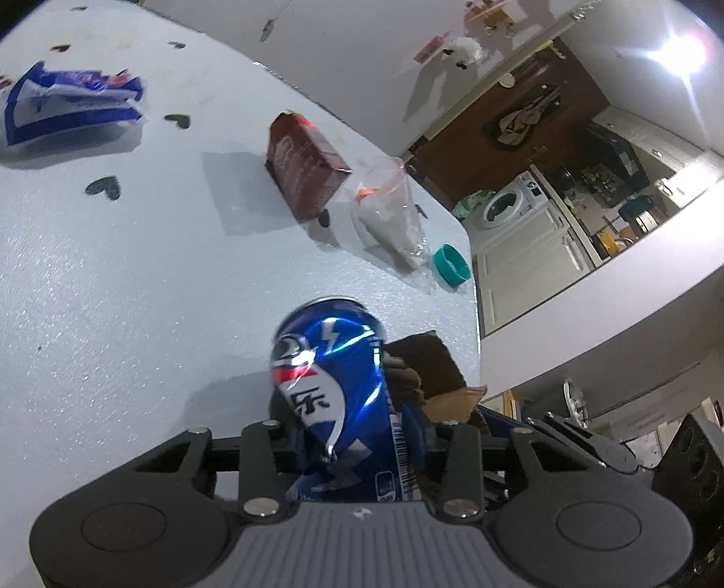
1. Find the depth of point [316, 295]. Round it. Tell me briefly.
23 cm or so.
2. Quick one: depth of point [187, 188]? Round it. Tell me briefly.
Somewhere near 20 cm.
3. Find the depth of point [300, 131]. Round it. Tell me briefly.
Estimated at 23 cm.
